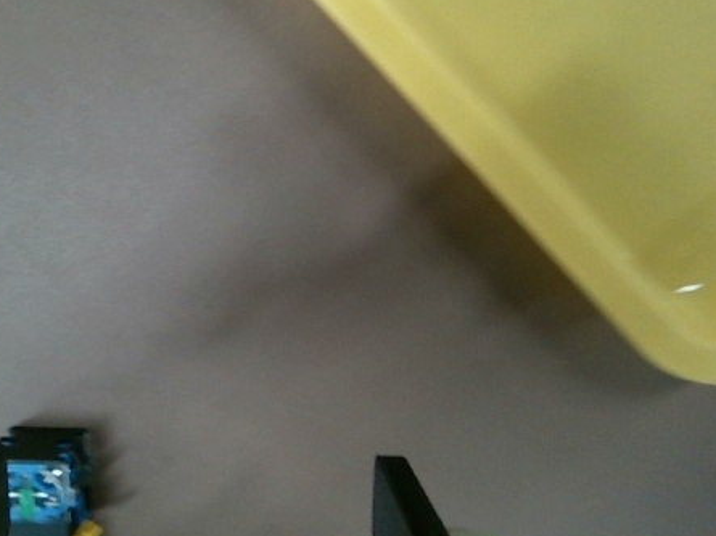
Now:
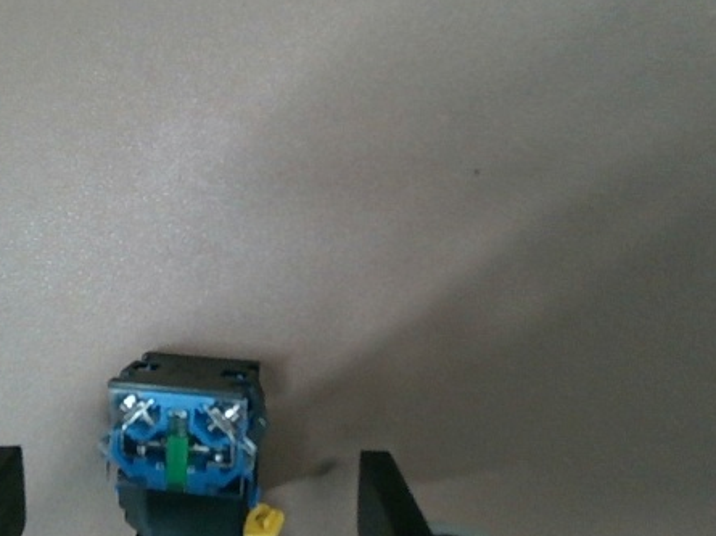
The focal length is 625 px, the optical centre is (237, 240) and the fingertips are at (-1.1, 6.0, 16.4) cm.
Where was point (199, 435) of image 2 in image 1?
[39, 487]
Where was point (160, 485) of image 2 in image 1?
[18, 519]
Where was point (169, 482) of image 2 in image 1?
[23, 517]
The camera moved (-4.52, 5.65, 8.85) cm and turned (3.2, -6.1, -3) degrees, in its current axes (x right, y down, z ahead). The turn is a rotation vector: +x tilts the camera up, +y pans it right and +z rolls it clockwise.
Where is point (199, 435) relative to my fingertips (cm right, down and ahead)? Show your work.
In image 1: (39, 487)
Lens distortion: small
Corrected for the turn = (39, 487) rotated by (-3.2, 6.1, 3) degrees = (93, 511)
Shift in x = 93 - 199 = -106 px
Pixels from centre = 93 - 237 = -144 px
Depth = (focal length * move right - pixels from centre * move ahead) / shift = (625 * (-4.52) - (-144) * 8.85) / (-106) = (-2825 - (-1274.4)) / (-106) = -1550.6 / (-106) = 14.6 cm
Right of the camera = (x - centre x) * depth / focal length = (199 - 237) * 14.6 / 625 = -0.9 cm
Down from the camera = (y - centre y) * depth / focal length = (435 - 240) * 14.6 / 625 = 4.6 cm
From the fingertips = (right, down, depth) - fingertips = (-0.9, 4.6, 14.6) - (-1.1, 6.0, 16.4) = (0.2, -1.4, -1.8) cm
Between the fingers? maybe
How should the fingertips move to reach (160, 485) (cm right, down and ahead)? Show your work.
In image 1: (18, 519)
Lens distortion: small
Corrected for the turn = (18, 519) rotated by (-3.2, 6.1, 3) degrees = (71, 542)
Shift in x = 71 - 160 = -89 px
Pixels from centre = 71 - 237 = -166 px
Depth = (focal length * move right - pixels from centre * move ahead) / shift = (625 * (-4.52) - (-166) * 8.85) / (-89) = (-2825 - (-1469.1)) / (-89) = -1355.9 / (-89) = 15.2 cm
Right of the camera = (x - centre x) * depth / focal length = (160 - 237) * 15.2 / 625 = -1.9 cm
Down from the camera = (y - centre y) * depth / focal length = (485 - 240) * 15.2 / 625 = 6.0 cm
From the fingertips = (right, down, depth) - fingertips = (-1.9, 6.0, 15.2) - (-1.1, 6.0, 16.4) = (-0.8, 0.0, -1.2) cm
Between the fingers? yes
